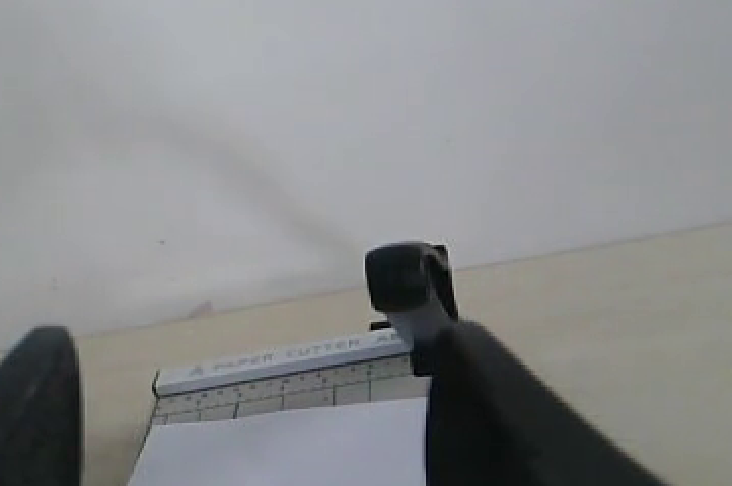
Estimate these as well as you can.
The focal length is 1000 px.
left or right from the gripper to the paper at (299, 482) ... right
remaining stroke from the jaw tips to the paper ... 0.307 metres
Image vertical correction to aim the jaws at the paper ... down
